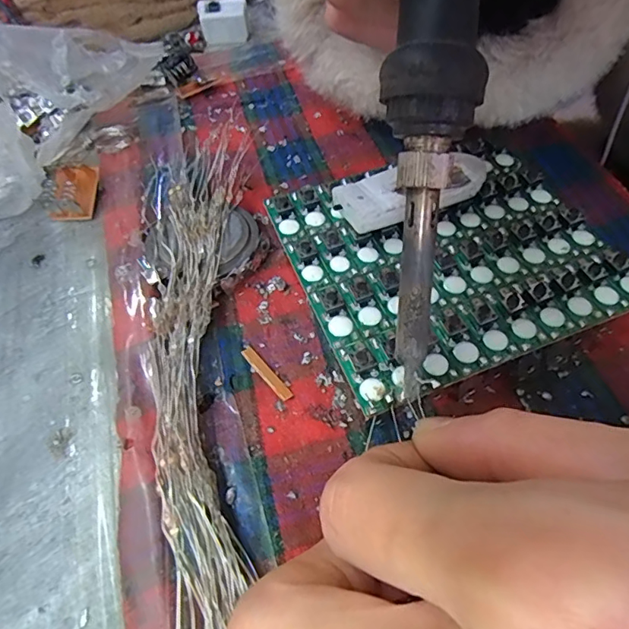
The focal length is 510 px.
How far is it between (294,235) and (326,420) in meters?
0.062

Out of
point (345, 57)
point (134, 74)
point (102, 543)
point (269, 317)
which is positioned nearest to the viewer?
point (102, 543)

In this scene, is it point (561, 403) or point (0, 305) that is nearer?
point (561, 403)

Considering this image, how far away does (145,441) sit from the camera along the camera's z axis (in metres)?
0.141

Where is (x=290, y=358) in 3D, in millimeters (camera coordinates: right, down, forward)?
(-7, 14, 159)

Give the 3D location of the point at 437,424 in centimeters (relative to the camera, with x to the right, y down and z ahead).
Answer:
(2.9, 2.5, 11.6)

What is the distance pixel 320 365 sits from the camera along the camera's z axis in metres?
0.157

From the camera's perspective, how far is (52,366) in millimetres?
166

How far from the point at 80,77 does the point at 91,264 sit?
0.275 feet

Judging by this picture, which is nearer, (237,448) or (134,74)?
(237,448)

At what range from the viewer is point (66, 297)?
18.3cm

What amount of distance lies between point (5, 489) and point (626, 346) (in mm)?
185

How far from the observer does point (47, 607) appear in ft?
0.412

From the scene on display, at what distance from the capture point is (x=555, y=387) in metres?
0.147

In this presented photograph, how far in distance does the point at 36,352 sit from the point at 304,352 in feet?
0.292

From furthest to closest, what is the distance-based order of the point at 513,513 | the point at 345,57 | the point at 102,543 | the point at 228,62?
the point at 228,62, the point at 345,57, the point at 102,543, the point at 513,513

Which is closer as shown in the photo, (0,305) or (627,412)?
(627,412)

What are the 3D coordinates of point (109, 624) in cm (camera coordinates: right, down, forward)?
(-4.8, 7.3, 12.2)

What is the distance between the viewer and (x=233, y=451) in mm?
141

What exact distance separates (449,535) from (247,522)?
7.8 centimetres

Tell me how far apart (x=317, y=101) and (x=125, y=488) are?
188 mm

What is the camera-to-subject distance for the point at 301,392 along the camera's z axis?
0.497ft

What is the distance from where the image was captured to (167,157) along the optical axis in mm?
221
